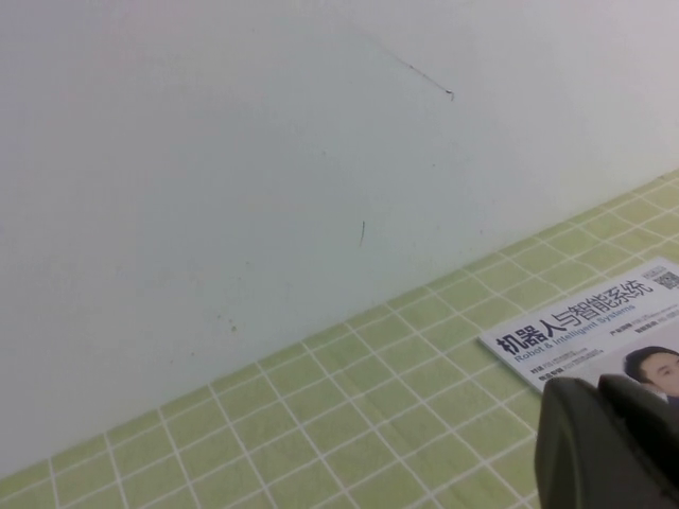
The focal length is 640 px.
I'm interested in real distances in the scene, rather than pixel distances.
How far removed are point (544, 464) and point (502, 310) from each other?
54.0 centimetres

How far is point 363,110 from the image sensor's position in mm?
568

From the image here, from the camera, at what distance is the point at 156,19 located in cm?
45.5

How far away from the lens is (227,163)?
52.8 centimetres

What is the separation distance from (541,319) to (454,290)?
3.98 inches

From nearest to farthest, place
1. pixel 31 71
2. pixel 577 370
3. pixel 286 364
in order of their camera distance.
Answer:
pixel 31 71 < pixel 577 370 < pixel 286 364

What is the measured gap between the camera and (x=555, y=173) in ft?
2.35

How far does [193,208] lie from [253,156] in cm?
6.6

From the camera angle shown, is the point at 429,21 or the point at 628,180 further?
the point at 628,180

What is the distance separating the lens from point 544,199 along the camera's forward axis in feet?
2.39

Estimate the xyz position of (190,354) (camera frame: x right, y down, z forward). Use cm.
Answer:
(-13.4, 8.5, 59.1)

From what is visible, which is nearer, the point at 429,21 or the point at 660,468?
the point at 660,468

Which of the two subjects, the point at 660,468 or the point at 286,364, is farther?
the point at 286,364

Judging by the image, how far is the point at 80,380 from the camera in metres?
0.55

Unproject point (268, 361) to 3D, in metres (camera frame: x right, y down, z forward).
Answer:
(-0.066, 0.096, 0.629)

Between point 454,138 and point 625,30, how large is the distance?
226 millimetres

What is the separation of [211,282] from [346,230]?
0.14 meters

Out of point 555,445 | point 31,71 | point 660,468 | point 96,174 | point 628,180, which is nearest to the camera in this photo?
point 660,468

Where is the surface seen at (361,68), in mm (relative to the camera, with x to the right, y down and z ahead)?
(22, -166, 548)

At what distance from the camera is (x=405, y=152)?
1.997ft

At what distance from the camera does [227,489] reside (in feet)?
1.64

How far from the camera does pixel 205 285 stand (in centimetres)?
56.7

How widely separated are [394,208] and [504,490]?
285 mm
